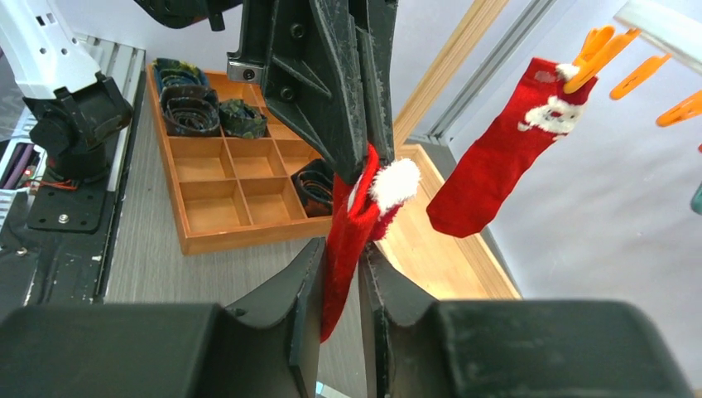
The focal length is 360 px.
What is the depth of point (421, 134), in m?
0.989
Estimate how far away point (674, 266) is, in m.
0.530
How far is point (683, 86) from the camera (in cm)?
54.4
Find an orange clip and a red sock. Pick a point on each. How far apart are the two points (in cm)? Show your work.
Orange clip: pixel (654, 62), depth ≈ 41.0 cm
Red sock: pixel (542, 112), depth ≈ 34.2 cm
Gap in the image plane ≈ 18.4 cm
Depth gap = 41.0 - 34.2 = 6.8 cm
Total distance = sqrt(gap in the image plane^2 + depth gap^2) = sqrt(18.4^2 + 6.8^2) = 19.6 cm
